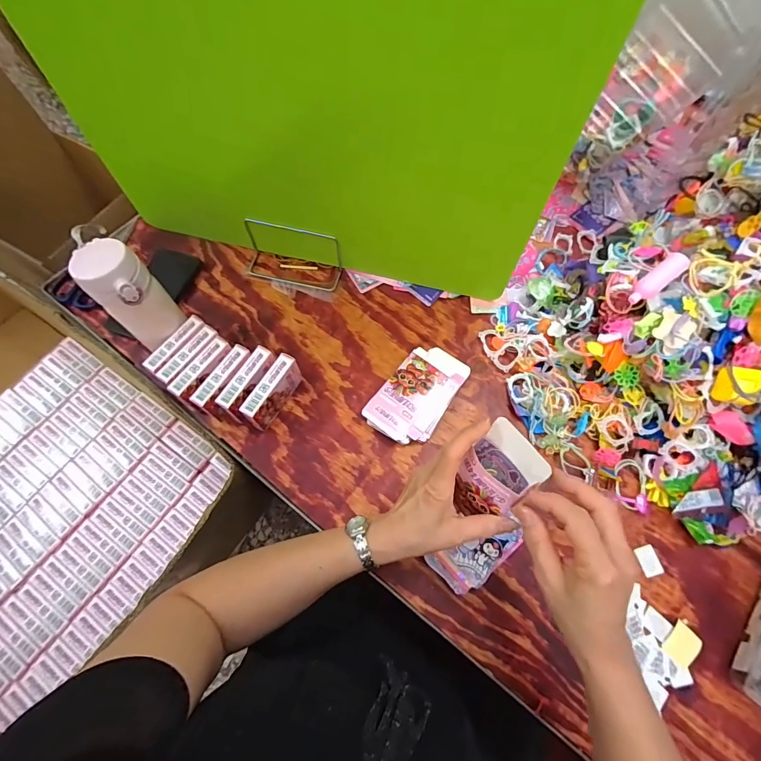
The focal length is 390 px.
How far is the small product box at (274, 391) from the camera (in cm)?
53.2
